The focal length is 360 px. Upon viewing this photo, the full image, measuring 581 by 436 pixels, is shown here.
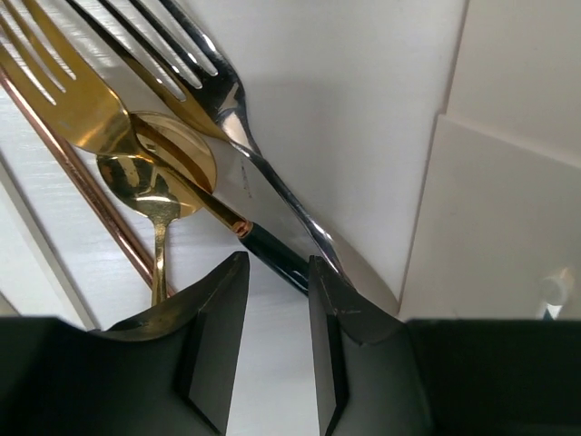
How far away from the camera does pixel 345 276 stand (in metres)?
0.177

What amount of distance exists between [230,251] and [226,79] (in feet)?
0.236

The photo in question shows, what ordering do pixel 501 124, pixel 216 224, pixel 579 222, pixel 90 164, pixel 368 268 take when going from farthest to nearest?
pixel 368 268 → pixel 216 224 → pixel 90 164 → pixel 501 124 → pixel 579 222

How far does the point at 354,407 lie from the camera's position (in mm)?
61

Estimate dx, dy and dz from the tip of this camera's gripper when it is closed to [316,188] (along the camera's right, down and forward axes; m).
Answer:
(0.017, -0.031, 0.002)

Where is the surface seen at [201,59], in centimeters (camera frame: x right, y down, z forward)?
(-3.0, -5.5, 12.0)

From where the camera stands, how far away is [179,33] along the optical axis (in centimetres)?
11.5

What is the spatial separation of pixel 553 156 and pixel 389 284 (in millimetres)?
106

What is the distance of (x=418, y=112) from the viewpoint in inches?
5.62

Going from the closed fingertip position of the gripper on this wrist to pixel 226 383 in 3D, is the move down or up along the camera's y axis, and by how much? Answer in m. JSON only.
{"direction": "down", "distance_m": 0.034}

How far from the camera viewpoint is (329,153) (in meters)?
0.145

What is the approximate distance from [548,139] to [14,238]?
187 mm

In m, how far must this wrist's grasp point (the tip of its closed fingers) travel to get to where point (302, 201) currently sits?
0.028

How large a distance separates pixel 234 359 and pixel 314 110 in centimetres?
9.6

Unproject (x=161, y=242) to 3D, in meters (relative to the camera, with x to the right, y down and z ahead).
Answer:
(-0.053, 0.009, 0.147)

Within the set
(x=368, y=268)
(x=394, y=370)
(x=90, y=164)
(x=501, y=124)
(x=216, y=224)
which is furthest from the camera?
(x=368, y=268)

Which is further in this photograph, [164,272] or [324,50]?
[164,272]

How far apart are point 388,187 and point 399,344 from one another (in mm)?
126

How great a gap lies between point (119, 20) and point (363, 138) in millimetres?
95

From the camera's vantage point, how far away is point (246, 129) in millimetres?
135

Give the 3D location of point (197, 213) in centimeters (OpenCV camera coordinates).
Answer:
(-3.8, -0.3, 14.8)

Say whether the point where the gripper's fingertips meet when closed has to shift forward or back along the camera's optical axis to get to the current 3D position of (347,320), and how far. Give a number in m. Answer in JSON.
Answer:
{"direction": "back", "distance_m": 0.070}

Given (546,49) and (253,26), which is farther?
(253,26)

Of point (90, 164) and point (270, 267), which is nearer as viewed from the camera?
point (90, 164)

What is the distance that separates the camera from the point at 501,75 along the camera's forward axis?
0.111 meters

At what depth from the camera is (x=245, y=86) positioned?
0.128 metres

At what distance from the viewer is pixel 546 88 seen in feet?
0.312
